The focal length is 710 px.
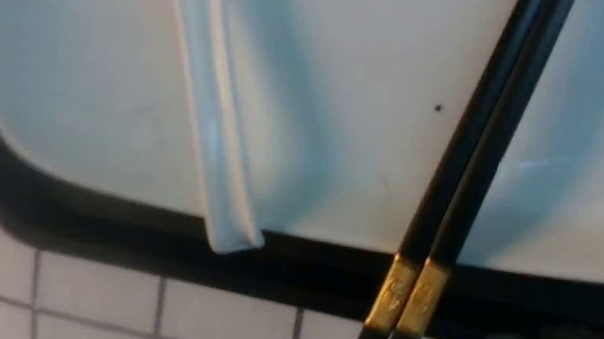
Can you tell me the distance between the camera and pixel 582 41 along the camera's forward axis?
0.614 feet

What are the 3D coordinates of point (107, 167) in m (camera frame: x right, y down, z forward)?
(-0.062, -0.001, 0.222)

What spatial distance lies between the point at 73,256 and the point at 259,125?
8.3 cm

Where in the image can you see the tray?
(15,214)

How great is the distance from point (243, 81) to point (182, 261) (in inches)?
2.33

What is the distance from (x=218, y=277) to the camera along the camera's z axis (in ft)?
0.717

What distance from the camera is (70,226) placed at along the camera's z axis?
22.7 cm

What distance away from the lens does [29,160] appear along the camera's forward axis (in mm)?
233

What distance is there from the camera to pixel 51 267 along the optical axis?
0.799 feet

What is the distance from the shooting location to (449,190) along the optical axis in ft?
0.638

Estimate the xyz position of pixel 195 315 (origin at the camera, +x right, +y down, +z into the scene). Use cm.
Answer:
(-3.5, 4.8, 23.1)

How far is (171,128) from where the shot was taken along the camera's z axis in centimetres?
21.7

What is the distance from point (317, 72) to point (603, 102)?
0.076 m

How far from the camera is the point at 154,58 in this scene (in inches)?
8.60
